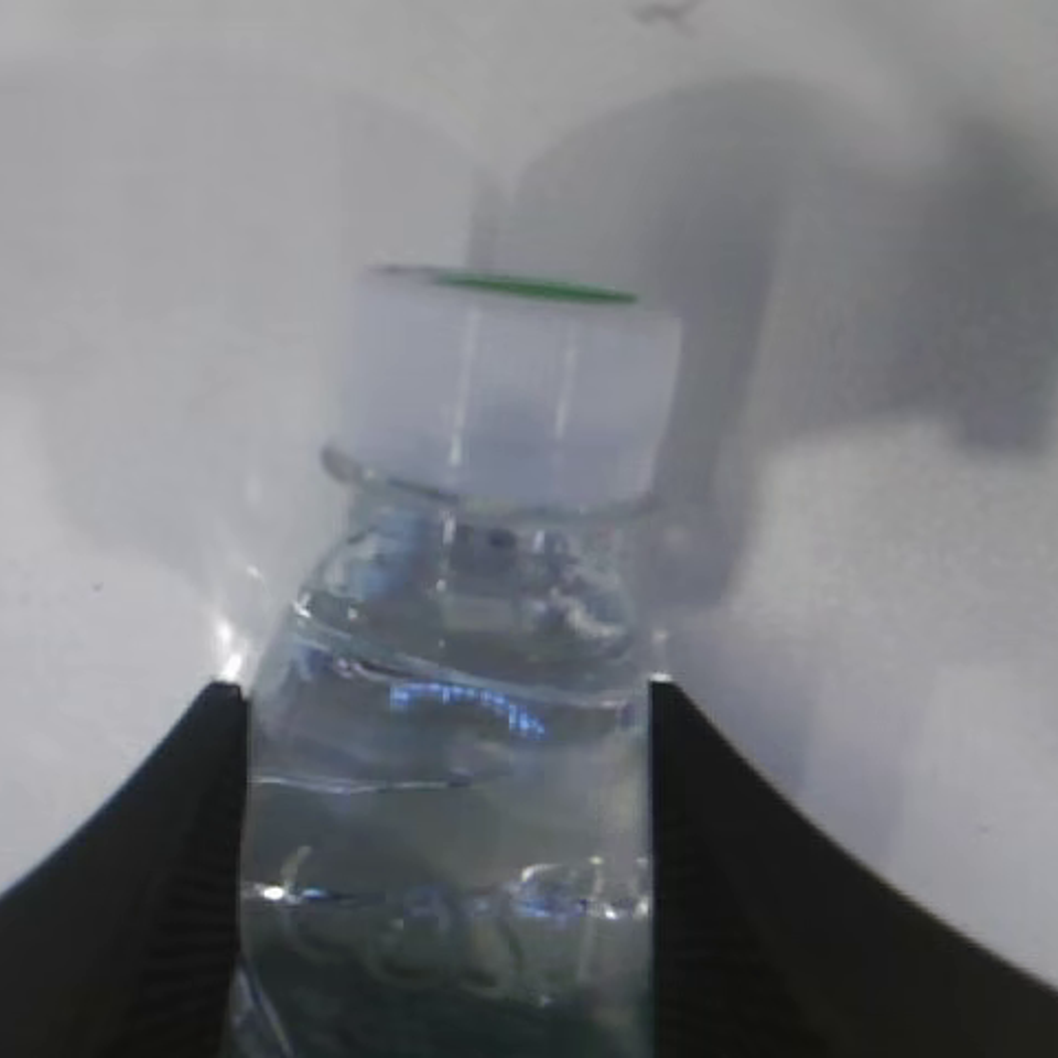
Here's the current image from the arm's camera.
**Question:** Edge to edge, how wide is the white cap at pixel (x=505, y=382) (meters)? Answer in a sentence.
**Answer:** From the image, the width of the white cap at pixel (x=505, y=382) is estimated at 0.040 m.

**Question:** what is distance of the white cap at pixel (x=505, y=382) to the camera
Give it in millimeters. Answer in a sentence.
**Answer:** The distance between the lens and the white cap at pixel (x=505, y=382) is 132 mm.

